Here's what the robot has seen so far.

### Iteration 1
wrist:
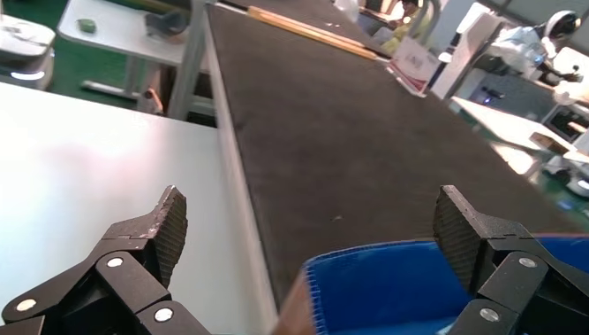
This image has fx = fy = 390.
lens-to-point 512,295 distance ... 86 mm
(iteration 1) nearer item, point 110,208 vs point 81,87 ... Point 110,208

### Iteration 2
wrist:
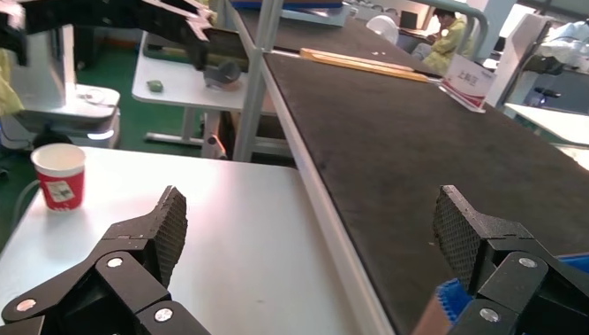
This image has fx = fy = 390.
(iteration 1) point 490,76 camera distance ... 3331 mm
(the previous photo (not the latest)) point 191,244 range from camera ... 606 mm
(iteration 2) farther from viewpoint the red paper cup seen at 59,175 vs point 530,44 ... Point 530,44
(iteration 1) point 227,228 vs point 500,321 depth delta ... 583 mm
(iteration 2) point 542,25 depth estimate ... 2817 mm
